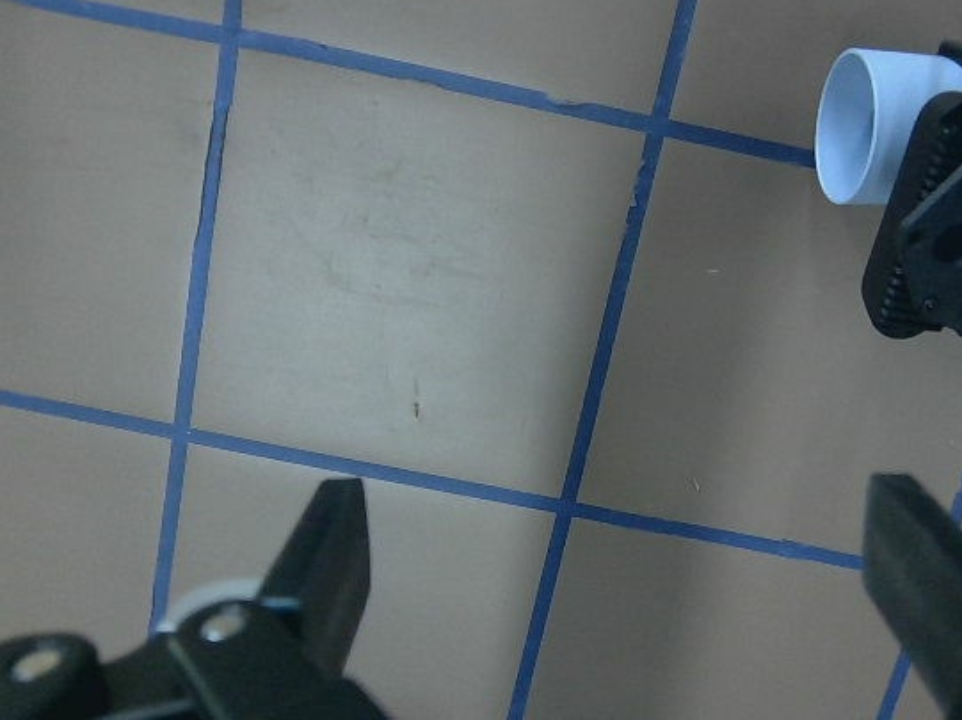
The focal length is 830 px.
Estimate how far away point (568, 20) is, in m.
0.447
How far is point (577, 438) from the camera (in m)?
0.503
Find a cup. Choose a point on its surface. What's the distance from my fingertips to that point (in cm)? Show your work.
Where the fingertips would meet: pixel (614, 492), depth ~ 15.9 cm
Cup: pixel (873, 96), depth ~ 36.8 cm
Forward = object depth - fingertip depth = 36.8 - 15.9 = 20.9 cm
Right of the fingertips ~ 13.0 cm
Down from the fingertips ~ -12.4 cm
Total distance = sqrt(forward**2 + right**2 + down**2) = sqrt(20.9**2 + 13.0**2 + (-12.4)**2) = 27.6 cm
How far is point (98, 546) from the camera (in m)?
0.520
